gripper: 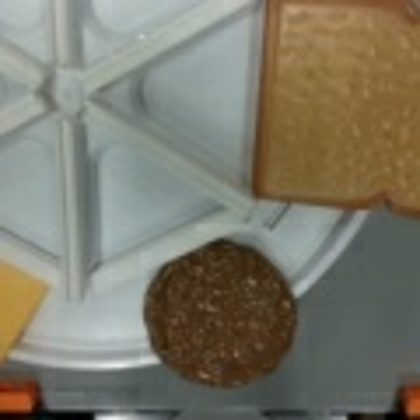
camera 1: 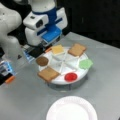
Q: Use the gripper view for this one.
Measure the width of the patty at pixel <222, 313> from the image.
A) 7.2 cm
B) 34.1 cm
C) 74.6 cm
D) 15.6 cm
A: A
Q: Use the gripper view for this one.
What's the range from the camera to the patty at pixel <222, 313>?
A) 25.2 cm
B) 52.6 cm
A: A
